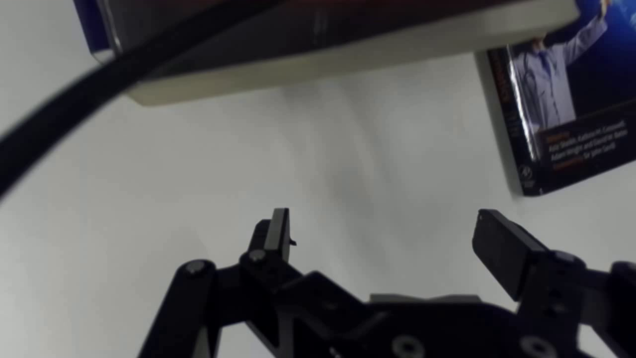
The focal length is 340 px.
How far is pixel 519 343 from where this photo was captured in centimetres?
7.0

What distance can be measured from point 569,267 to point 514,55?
0.565 feet

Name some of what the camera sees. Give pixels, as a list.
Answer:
- black cable [99,90]

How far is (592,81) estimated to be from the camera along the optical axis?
0.800ft

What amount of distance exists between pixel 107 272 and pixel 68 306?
2.4 centimetres

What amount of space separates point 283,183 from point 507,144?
16.1cm

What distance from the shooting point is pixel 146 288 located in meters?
0.180

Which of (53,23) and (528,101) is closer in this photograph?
(53,23)

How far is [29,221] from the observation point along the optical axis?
168 millimetres

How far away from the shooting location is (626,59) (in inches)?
9.92

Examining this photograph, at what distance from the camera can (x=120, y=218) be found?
0.178 meters

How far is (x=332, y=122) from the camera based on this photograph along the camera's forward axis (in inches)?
8.16

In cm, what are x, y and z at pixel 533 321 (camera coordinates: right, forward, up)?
(5.0, 7.7, -3.2)

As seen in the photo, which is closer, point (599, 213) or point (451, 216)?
point (451, 216)

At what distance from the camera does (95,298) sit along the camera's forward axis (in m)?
0.174

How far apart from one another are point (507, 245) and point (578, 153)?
0.162 metres

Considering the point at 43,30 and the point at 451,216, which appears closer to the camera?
the point at 43,30

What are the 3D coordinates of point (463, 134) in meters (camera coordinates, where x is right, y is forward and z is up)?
(0.102, 0.230, 0.029)
